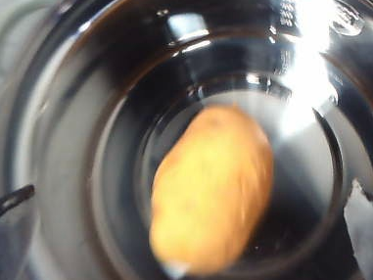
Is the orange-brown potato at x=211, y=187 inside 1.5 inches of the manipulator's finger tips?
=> nope
